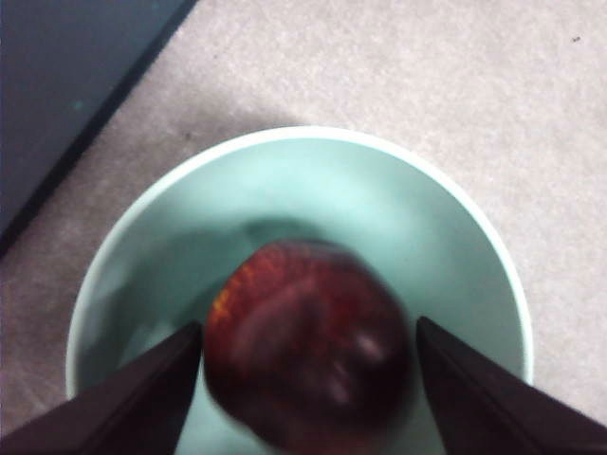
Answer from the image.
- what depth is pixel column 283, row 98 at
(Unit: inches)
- The camera is 7.0 in from pixel column 283, row 98.
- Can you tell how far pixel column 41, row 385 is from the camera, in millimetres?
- 154 mm or so.
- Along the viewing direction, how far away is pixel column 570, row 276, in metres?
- Its depth is about 0.185 m.
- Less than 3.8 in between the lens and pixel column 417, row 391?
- nope
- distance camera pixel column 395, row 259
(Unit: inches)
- That's 6.1 in.
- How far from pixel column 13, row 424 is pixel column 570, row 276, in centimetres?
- The distance is about 22.4 cm.
